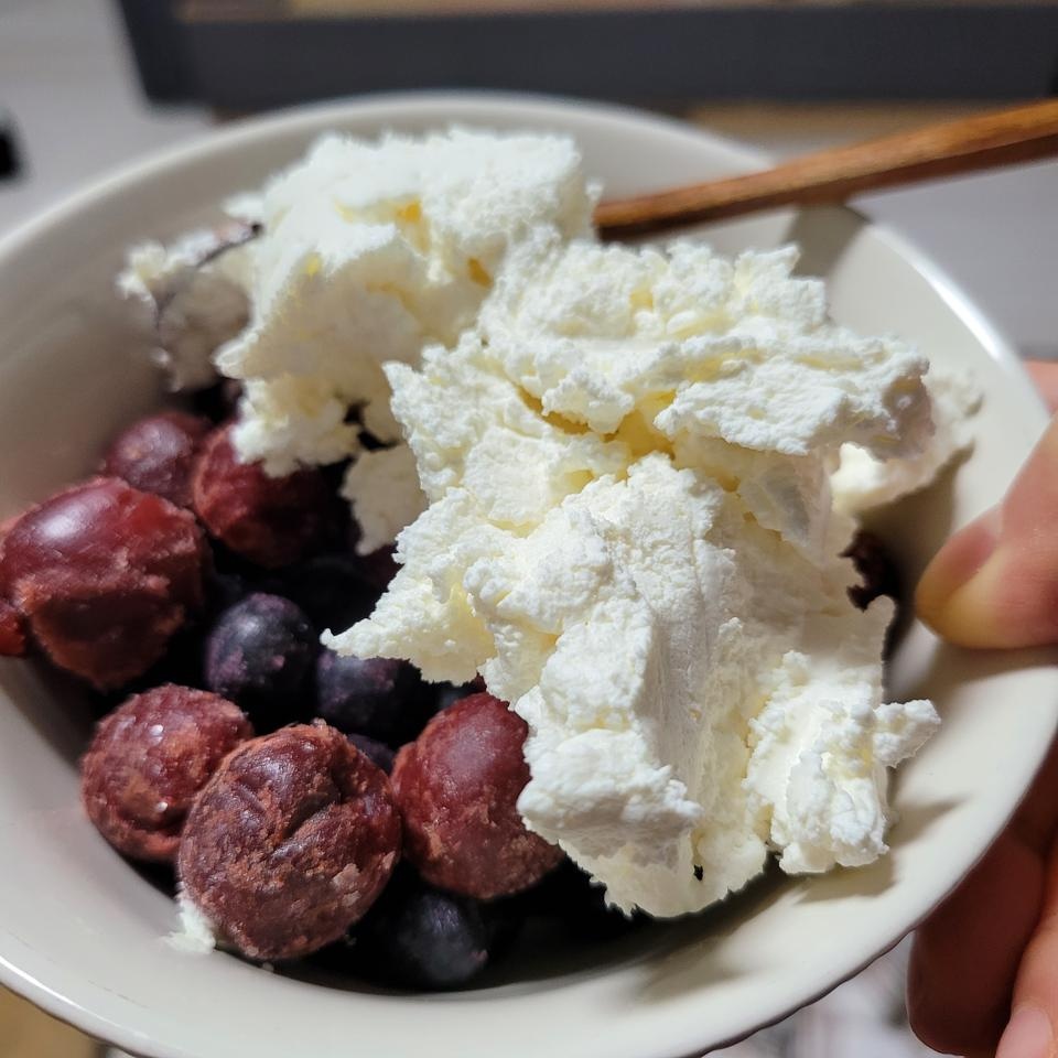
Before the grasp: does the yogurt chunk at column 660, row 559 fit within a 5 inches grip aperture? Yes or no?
Yes.
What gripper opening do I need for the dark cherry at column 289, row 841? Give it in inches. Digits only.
0.7
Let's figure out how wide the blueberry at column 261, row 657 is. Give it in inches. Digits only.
0.4
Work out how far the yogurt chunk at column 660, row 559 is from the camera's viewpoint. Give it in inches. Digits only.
5.8
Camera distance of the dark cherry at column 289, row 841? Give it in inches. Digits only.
5.8
